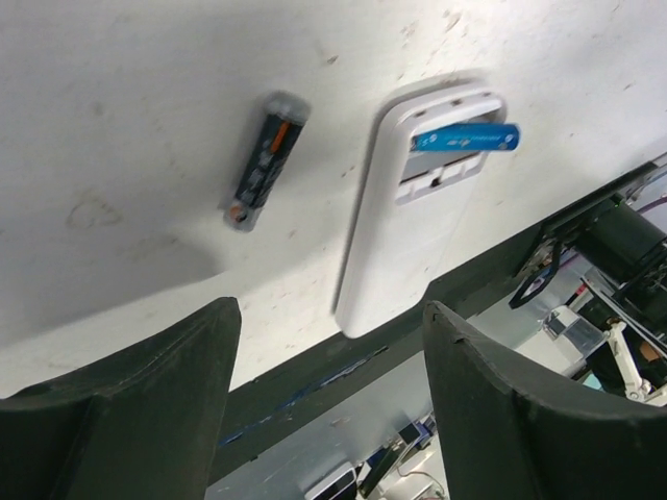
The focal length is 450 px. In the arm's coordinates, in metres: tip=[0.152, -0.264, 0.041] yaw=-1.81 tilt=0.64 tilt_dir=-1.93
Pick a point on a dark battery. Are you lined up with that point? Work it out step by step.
Dark battery: at (288, 109)
Spot straight below the gripper: (276, 239)
Error right in the image ≈ 0.006 m
Error up in the image ≈ 0.058 m
Image right, in the arm's axes = (cos(yaw), sin(yaw)) = (cos(-1.81), sin(-1.81)) = (-0.237, -0.972)
Image up, in the arm's axes = (-sin(yaw), cos(yaw)) = (0.972, -0.237)
Move = error right × image right + error up × image up = 0.006 × (-0.237, -0.972) + 0.058 × (0.972, -0.237) = (0.055, -0.020) m
Target = tip + move = (0.152, -0.264) + (0.055, -0.020) = (0.207, -0.284) m
Distance to move = √(0.055² + (-0.020)²) = 0.059 m
Lined up (within 0.02 m)? 0.059 ≥ 0.02, so no
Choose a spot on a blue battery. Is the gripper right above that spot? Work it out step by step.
Blue battery: at (463, 135)
Spot straight below the gripper: (276, 239)
Error right in the image ≈ 0.067 m
Error up in the image ≈ 0.029 m
Image right, in the arm's axes = (cos(yaw), sin(yaw)) = (cos(-1.81), sin(-1.81)) = (-0.237, -0.972)
Image up, in the arm's axes = (-sin(yaw), cos(yaw)) = (0.972, -0.237)
Move = error right × image right + error up × image up = 0.067 × (-0.237, -0.972) + 0.029 × (0.972, -0.237) = (0.012, -0.072) m
Target = tip + move = (0.152, -0.264) + (0.012, -0.072) = (0.164, -0.336) m
Distance to move = √(0.012² + (-0.072)²) = 0.073 m
Lined up (within 0.02 m)? 0.073 ≥ 0.02, so no
